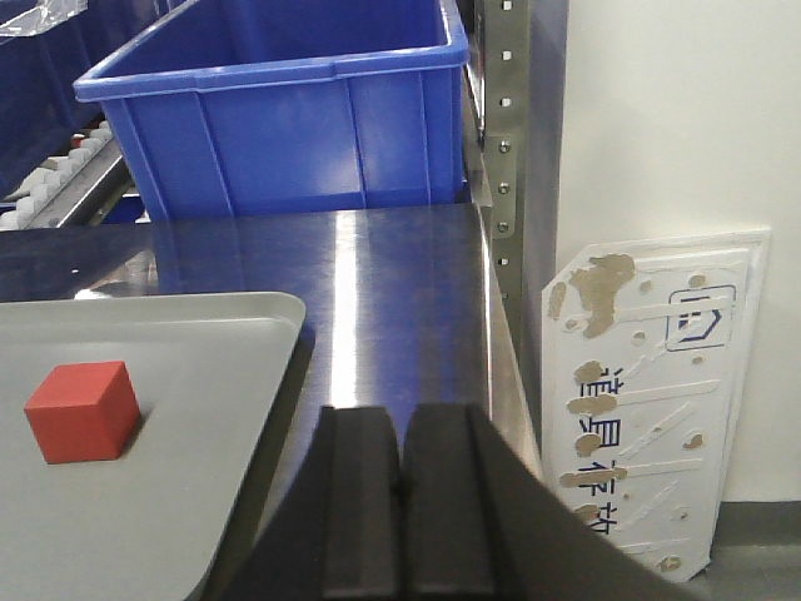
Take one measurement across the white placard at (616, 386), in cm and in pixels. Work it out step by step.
Real size ≈ 31.3 cm
Edges: (542, 373), (738, 408)
Size in pixels = sqrt((738 - 542)^2 + (408 - 373)^2) = 199 px
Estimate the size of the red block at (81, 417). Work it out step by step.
Real size ≈ 4.9 cm
Edges: (78, 363), (85, 461)
Size in pixels = sqrt((85 - 78)^2 + (461 - 363)^2) = 98 px
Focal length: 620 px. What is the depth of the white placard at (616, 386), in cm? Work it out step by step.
Distance = focal length * real size / size in pixels = 620 * 31.3 / 199 = 97.5 cm
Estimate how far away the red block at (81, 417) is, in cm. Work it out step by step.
Distance = focal length * real size / size in pixels = 620 * 4.9 / 98 = 31.0 cm
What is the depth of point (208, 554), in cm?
25.6
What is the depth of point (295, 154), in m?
0.596
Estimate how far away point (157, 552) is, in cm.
26.1
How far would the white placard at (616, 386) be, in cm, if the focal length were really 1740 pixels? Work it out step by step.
Distance = focal length * real size / size in pixels = 1740 * 31.3 / 199 = 273.7 cm
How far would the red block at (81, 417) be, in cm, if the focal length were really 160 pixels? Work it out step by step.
Distance = focal length * real size / size in pixels = 160 * 4.9 / 98 = 8.0 cm
